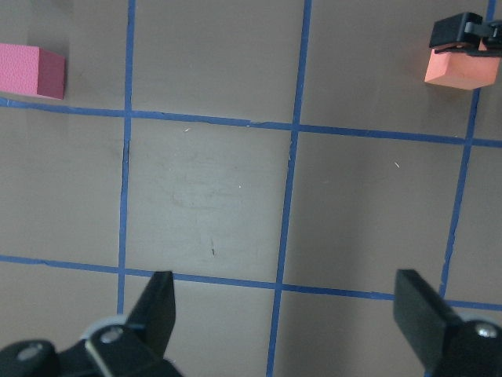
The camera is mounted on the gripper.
Determine the axial distance between the fingertips and the orange block. A rough figure will do. Reply in plain English.

Something like 314 mm.

Exercise: find the lateral displacement from the fingertips to the orange block. A rough figure will do. Reply in plain English.

I'd say 216 mm to the right.

Tool frame: the orange block's up/down offset from the tool axis? A rough figure will do. Reply in plain English.

That's 118 mm up, gripper frame.

